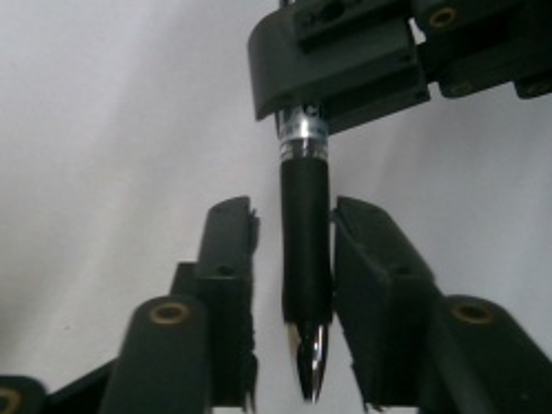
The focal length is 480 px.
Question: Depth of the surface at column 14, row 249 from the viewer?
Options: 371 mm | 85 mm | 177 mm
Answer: 177 mm

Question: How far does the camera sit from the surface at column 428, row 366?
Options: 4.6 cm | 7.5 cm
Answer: 7.5 cm

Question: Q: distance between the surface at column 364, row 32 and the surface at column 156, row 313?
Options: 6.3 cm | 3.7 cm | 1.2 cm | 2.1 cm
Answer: 6.3 cm

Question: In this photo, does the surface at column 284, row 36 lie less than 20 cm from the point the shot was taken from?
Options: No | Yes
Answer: Yes

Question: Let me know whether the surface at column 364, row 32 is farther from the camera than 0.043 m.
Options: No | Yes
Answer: Yes

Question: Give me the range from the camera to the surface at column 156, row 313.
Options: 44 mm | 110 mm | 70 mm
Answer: 70 mm

